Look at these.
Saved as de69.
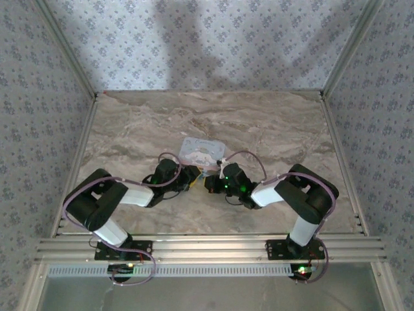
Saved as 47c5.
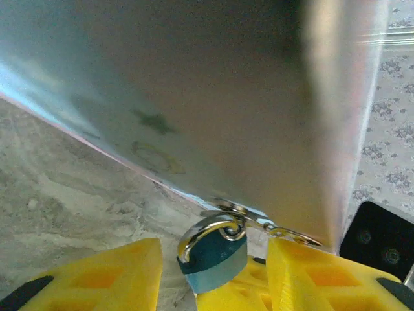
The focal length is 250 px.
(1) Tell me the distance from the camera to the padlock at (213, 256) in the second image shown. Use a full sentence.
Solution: The image puts the padlock at (213, 256) in the second image shown at a depth of 9.3 centimeters.
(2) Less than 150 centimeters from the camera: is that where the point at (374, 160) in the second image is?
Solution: Yes
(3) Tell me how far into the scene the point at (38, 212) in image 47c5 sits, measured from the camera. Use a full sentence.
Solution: The distance between the lens and the point at (38, 212) in image 47c5 is 7.3 centimeters.
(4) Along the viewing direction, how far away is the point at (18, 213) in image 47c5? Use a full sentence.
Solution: The point at (18, 213) in image 47c5 is at a depth of 6.9 centimeters.
